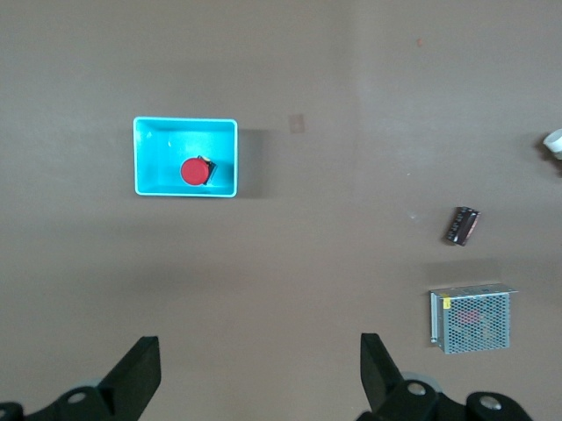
The red cap: how far in front of the fingers, along the direction the hand points?
12.6 inches.

You're trying to reach the red cap. Move left or right?
Left.

Report the red cap's offset above or below the gripper's aim line in the tool frame.
4.0 inches up.

